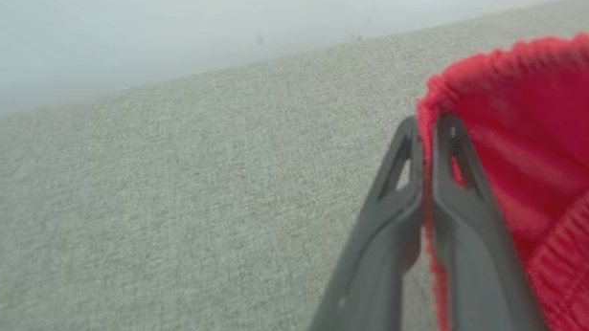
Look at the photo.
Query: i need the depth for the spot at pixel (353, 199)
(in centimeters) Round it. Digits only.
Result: 20
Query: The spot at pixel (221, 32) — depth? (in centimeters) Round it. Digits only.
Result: 43
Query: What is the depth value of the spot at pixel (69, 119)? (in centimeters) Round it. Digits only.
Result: 27
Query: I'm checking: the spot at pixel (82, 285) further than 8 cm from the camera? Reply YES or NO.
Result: YES.
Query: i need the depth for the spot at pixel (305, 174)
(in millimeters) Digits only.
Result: 212
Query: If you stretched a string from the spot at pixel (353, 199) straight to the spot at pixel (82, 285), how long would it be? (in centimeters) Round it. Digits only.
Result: 10
